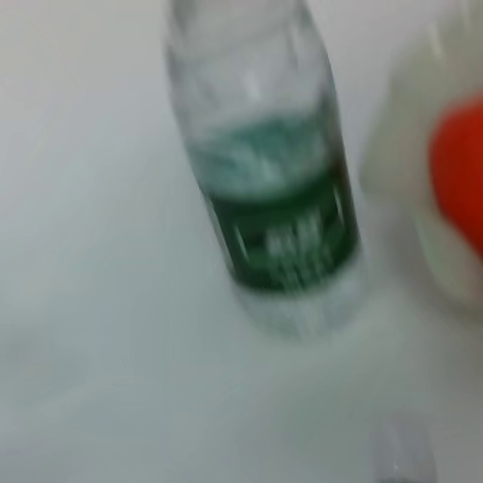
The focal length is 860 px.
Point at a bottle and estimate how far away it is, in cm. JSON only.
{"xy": [254, 102], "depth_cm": 29.3}
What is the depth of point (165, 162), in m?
0.483
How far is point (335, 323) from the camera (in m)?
0.370
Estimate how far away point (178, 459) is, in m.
0.353
